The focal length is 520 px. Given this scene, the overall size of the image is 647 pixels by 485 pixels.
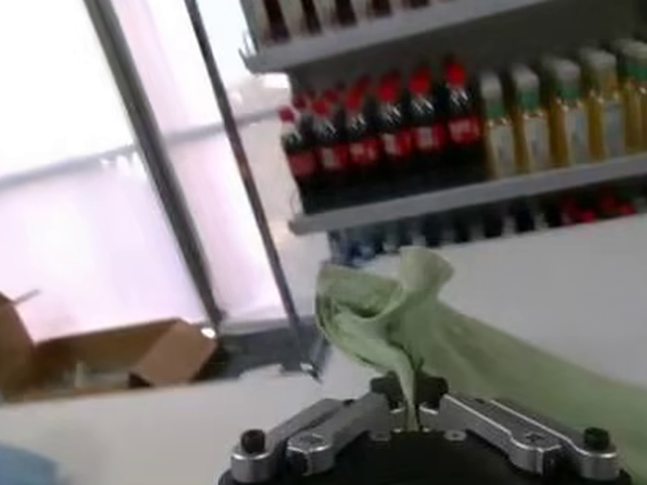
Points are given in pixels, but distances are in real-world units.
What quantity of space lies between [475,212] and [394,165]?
312mm

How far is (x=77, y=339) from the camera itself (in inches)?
85.19

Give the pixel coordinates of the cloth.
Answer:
[533,386]

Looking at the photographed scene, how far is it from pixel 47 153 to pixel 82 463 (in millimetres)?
1862

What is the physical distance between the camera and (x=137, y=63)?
1.82 m

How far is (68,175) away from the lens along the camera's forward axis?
2052mm

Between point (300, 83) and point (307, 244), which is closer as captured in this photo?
point (300, 83)

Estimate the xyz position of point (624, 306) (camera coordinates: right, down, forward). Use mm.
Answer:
(261, 56, 423)

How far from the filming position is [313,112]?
1.15 metres

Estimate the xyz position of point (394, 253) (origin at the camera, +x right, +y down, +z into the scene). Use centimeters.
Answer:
(17.2, 2.6, 121.6)

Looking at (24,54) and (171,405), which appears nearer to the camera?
(171,405)

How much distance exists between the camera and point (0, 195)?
2160 mm

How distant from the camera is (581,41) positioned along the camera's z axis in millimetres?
1183

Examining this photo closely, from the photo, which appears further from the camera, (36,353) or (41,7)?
(36,353)

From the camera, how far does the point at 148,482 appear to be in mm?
395

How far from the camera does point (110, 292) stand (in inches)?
87.72

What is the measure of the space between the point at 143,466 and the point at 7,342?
2.15 m

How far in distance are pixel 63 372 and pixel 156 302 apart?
0.49m
